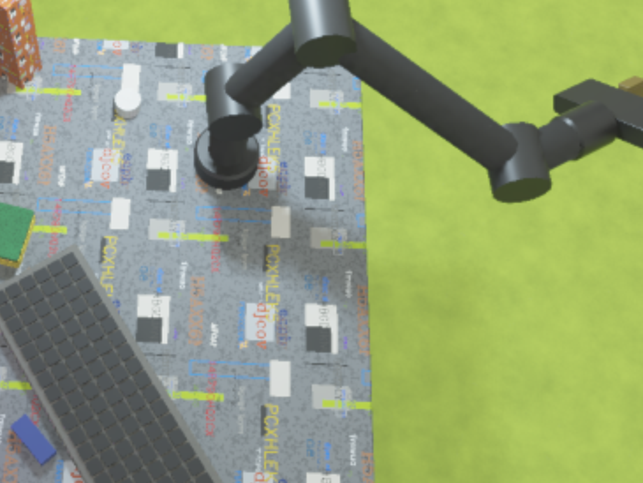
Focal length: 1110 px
true distance the surface at (152,423) to the surface at (266,0) ... 1.3 meters.
the surface at (161,390) depth from viewpoint ... 1.3 meters.
the surface at (152,423) camera range ... 1.2 meters.
